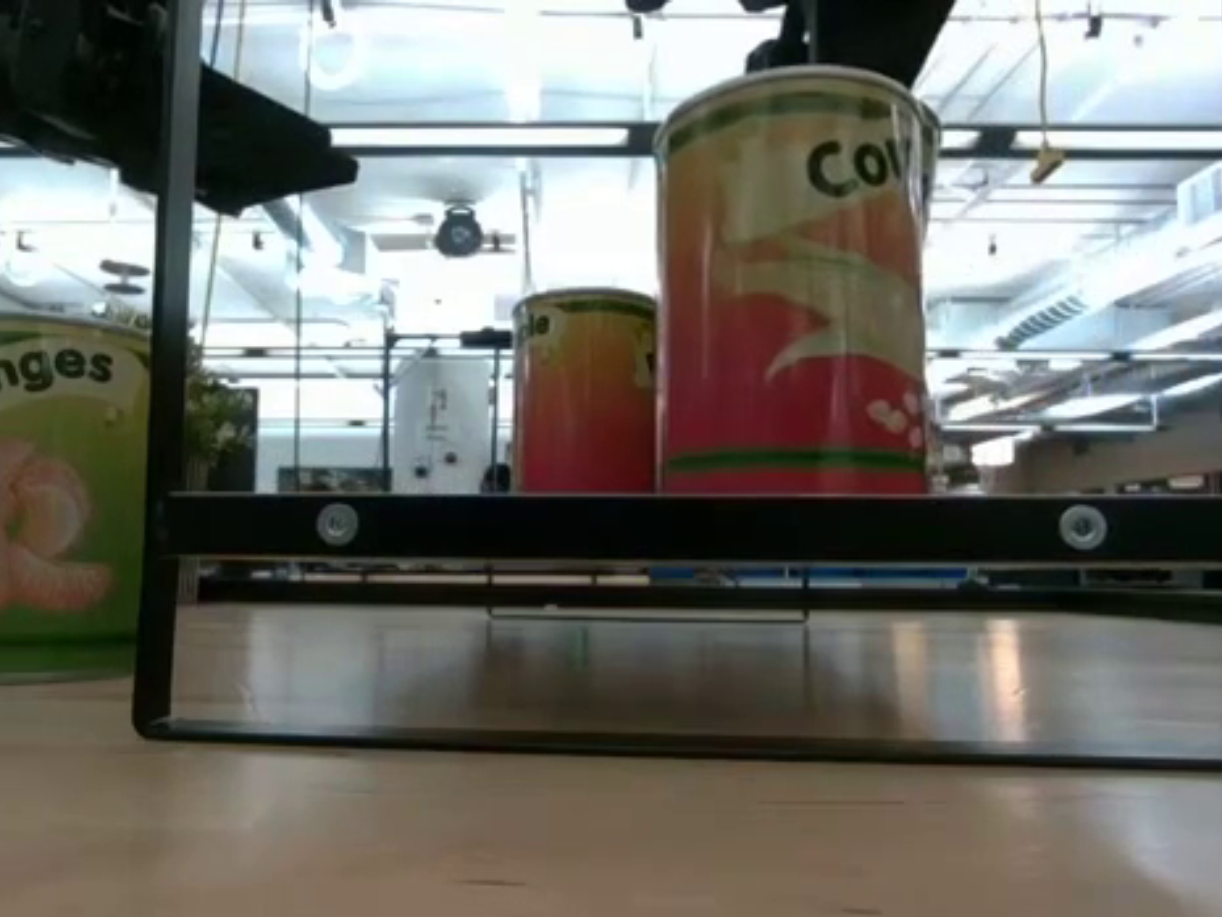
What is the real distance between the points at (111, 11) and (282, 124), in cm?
7.3
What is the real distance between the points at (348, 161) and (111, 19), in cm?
11.5
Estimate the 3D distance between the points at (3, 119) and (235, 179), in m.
0.098
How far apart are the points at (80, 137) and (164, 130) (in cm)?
3.5
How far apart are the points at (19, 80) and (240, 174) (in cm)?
12.8
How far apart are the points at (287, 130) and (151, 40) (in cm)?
5.8
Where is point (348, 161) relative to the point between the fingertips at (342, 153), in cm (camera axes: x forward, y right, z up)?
2.4, -0.3, 0.5
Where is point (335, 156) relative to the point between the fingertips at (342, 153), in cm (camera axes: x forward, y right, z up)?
2.4, -1.0, 0.8
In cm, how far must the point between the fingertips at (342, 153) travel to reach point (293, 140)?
3.5
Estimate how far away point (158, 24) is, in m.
0.337
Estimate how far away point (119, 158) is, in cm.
38.6
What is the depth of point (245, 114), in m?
0.360
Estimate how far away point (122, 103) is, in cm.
34.0
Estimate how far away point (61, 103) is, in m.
0.307
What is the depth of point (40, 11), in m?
0.304
